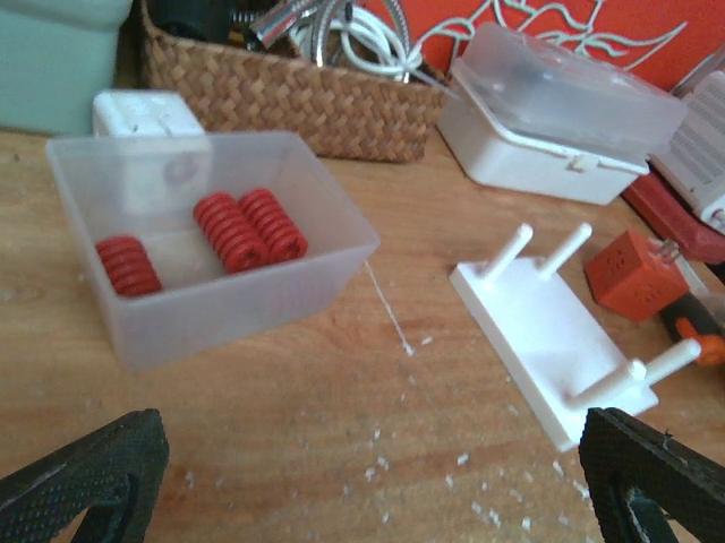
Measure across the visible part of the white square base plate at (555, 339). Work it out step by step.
Real size ~ 17.3 cm
Edge pixels: (521, 226), (639, 414)
Size in the image = sqrt((639 - 521)**2 + (414 - 226)**2) = 222 px
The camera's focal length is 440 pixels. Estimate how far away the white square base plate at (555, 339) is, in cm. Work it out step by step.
Distance = focal length * real size / size in the image = 440 * 17.3 / 222 = 34.3 cm
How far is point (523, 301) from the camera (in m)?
0.370
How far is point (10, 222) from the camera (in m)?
0.254
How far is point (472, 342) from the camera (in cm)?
33.7
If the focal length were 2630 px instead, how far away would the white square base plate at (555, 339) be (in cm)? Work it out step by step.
Distance = focal length * real size / size in the image = 2630 * 17.3 / 222 = 205.0 cm
